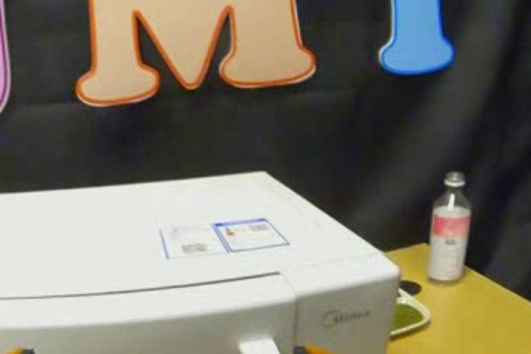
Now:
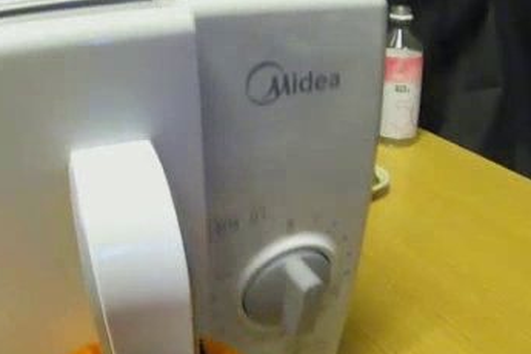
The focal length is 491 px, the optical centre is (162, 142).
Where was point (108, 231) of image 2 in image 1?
out of view
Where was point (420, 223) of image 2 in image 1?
out of view
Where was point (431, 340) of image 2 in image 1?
out of view
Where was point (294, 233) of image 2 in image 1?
out of view
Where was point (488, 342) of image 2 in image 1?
out of view
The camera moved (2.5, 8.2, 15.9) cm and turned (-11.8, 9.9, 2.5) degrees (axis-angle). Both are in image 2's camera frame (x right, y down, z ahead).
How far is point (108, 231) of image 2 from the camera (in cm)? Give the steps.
Same point in image 1: out of view, so can't triangulate
Estimated depth ~ 10.6 cm
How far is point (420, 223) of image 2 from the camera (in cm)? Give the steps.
Same point in image 1: out of view, so can't triangulate
Estimated depth ~ 40.9 cm
